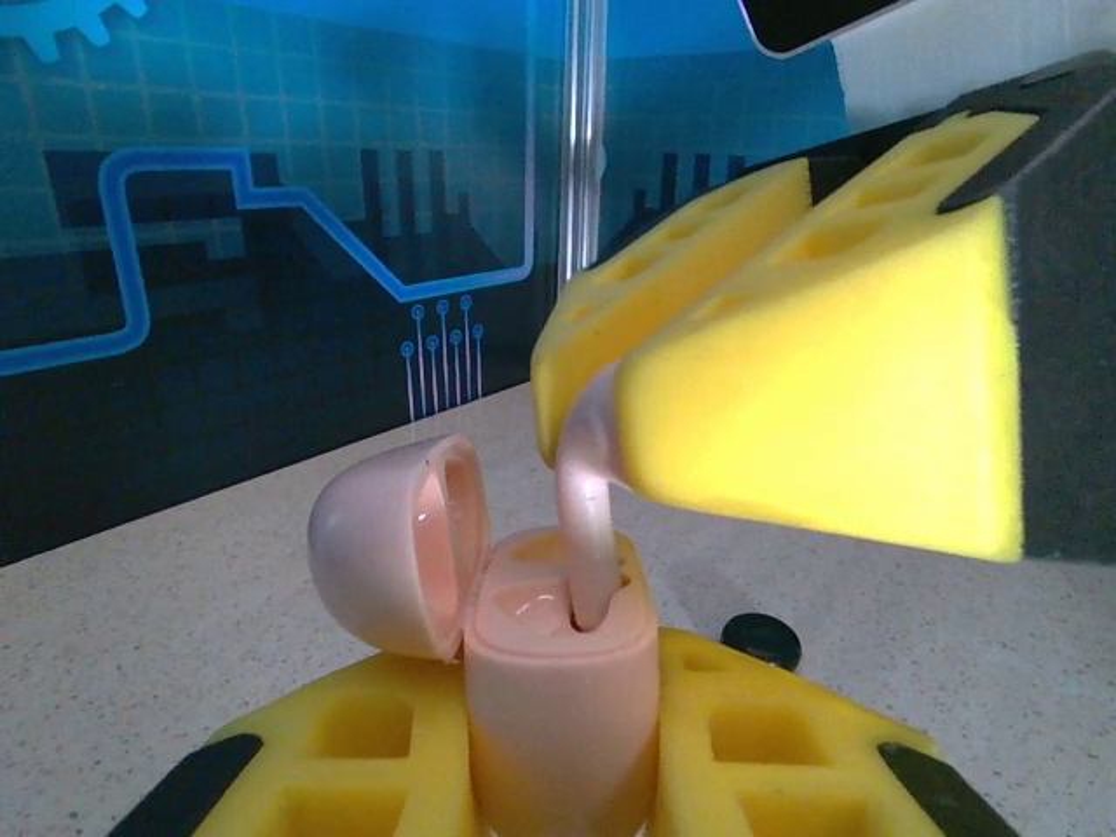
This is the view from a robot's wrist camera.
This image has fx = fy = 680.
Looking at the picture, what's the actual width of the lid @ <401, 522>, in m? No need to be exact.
0.02 m
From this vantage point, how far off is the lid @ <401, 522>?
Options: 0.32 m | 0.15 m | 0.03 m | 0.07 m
0.07 m
